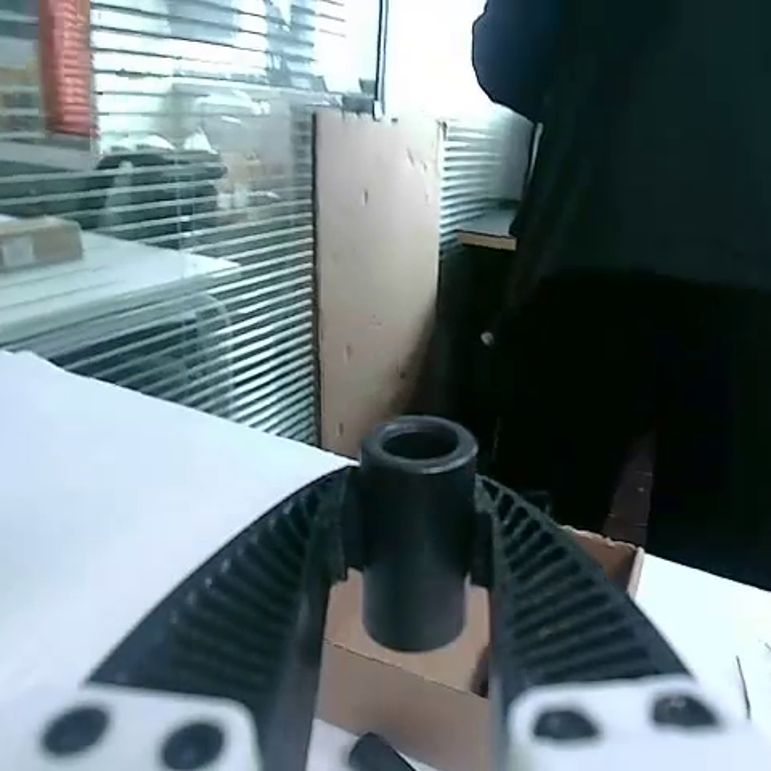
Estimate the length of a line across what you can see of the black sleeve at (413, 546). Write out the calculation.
True span ≈ 4.6 cm
Edges: (406, 651), (423, 417)
Span in pixels = √((423 − 406)² + (651 − 417)²) = 235 px
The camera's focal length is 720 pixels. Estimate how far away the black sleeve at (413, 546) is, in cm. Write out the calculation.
Distance = focal length × true span ÷ span in pixels = 720 × 4.6 ÷ 235 = 14.1 cm
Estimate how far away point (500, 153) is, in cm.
177.4
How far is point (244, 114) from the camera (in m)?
1.024
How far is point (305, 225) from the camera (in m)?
1.172
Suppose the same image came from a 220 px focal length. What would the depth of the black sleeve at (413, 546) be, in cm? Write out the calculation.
Distance = focal length × true span ÷ span in pixels = 220 × 4.6 ÷ 235 = 4.3 cm
